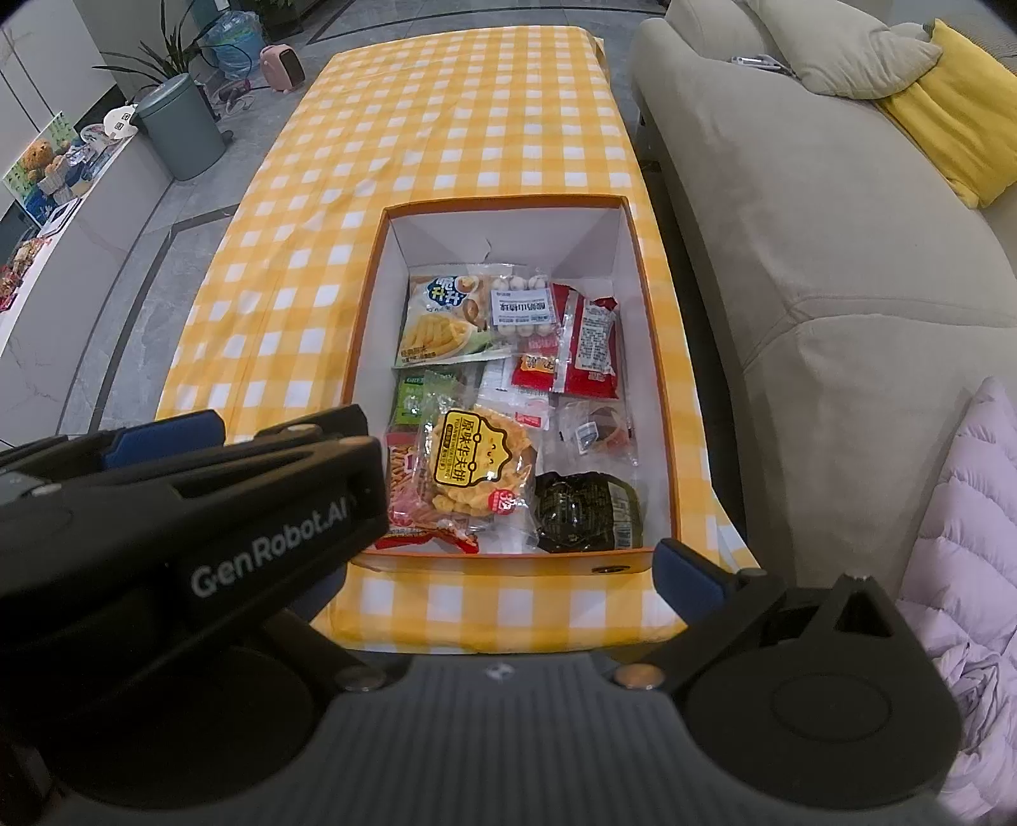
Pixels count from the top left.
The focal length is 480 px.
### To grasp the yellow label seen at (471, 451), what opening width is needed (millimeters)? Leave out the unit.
51

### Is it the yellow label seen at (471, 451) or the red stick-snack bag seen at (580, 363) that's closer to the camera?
yellow label

